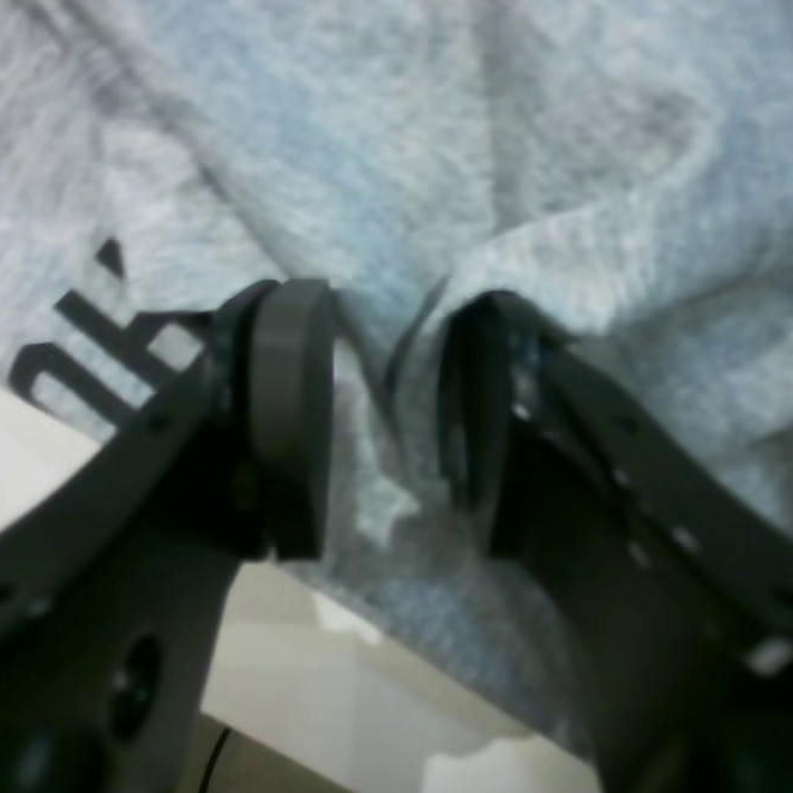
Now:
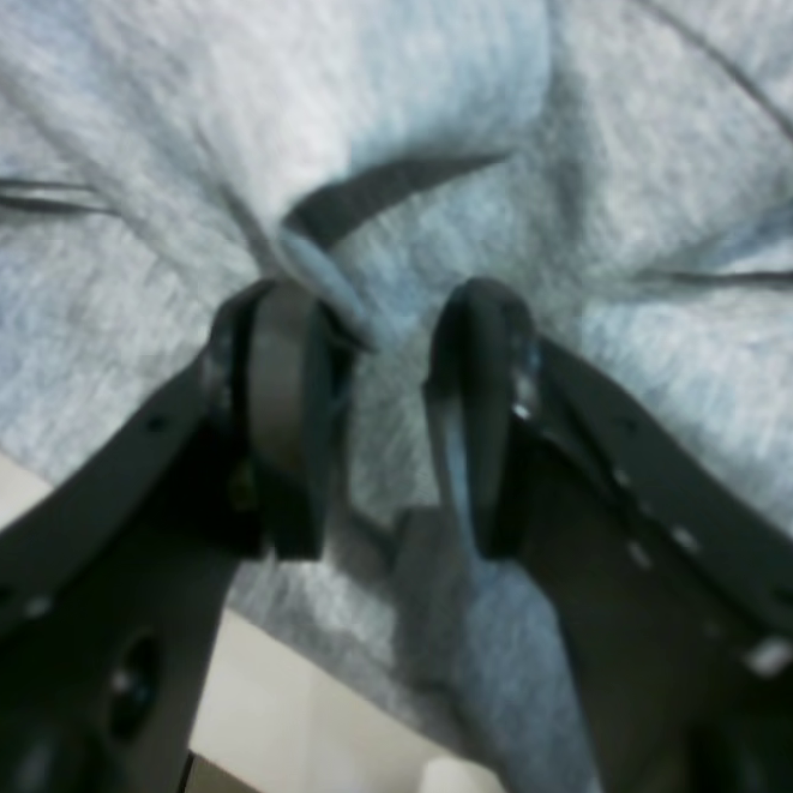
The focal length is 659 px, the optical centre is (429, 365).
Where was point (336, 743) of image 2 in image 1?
[341, 696]
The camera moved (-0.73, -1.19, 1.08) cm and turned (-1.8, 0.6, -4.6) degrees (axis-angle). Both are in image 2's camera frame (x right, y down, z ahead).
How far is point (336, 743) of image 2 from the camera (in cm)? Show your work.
Match in image 1: (341, 696)
Lens distortion: small
With the camera's turn undone = (341, 696) rotated by (1.8, -0.6, 4.6) degrees = (310, 663)
Disparity in y = 663 - 743 = -80 px
Pixels from centre = 663 - 365 = 298 px
Depth = (focal length × move down - pixels from centre × move ahead) / disparity = (659 × (-1.19) - 298 × 1.08) / (-80) = (-784.21 - 321.84) / (-80) = -1106.05 / (-80) = 13.8 cm
